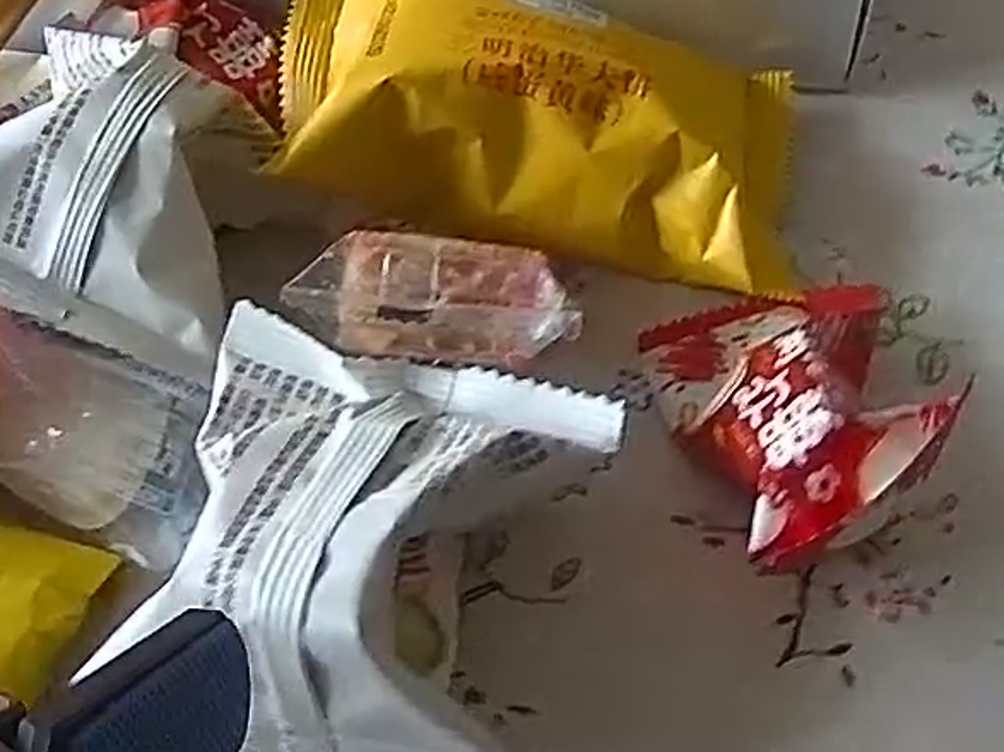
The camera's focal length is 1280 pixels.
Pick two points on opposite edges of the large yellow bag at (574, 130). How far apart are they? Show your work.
Physical span ~ 11.4 cm
Endpoints: (281, 68), (790, 176)
Span in the image = sqrt((790 - 281)**2 + (176 - 68)**2) = 520 px
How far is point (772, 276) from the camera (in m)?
0.262
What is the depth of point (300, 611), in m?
0.176
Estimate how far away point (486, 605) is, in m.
0.226
